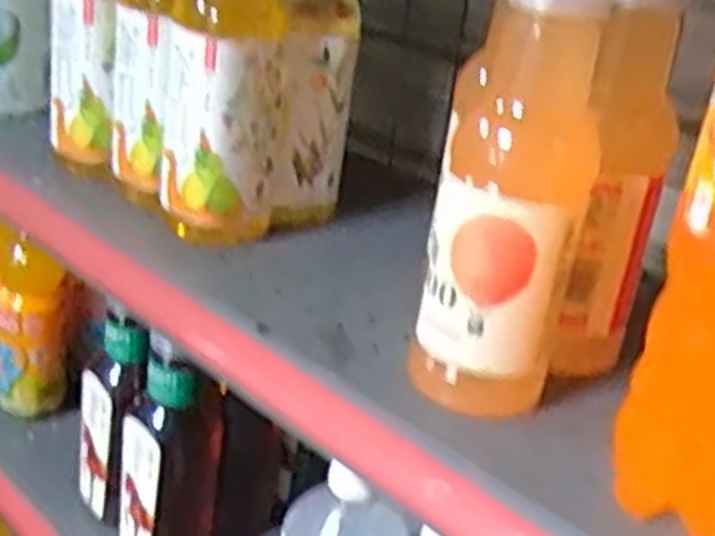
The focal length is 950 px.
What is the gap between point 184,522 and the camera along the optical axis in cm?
70.9

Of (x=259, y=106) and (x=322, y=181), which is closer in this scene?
(x=259, y=106)

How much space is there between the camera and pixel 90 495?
2.418ft

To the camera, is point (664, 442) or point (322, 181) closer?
point (664, 442)

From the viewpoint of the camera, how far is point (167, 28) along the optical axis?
54.3cm

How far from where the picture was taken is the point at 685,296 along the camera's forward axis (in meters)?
0.37

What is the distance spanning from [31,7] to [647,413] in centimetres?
53.9

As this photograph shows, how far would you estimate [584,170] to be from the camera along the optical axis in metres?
0.41

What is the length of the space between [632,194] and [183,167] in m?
0.25

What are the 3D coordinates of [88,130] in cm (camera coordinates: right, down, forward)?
(-18.1, -9.3, 62.3)

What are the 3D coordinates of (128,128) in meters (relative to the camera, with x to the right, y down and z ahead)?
(-0.146, -0.089, 0.594)

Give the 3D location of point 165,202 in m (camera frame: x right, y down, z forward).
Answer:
(-0.120, -0.041, 0.581)

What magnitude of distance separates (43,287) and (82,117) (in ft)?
0.79

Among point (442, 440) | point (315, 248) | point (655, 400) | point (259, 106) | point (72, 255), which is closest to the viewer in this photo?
point (655, 400)

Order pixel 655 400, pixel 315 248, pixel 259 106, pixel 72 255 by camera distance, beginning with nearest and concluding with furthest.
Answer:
pixel 655 400 → pixel 259 106 → pixel 315 248 → pixel 72 255

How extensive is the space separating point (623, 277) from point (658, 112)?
80mm

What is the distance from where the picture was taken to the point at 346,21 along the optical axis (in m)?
0.58

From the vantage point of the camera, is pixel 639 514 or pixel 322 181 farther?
pixel 322 181

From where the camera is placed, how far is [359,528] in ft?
1.78

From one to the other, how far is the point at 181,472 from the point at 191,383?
0.254ft

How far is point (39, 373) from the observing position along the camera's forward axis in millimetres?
818

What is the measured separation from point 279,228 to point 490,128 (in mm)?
233

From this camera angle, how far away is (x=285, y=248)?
1.938 ft
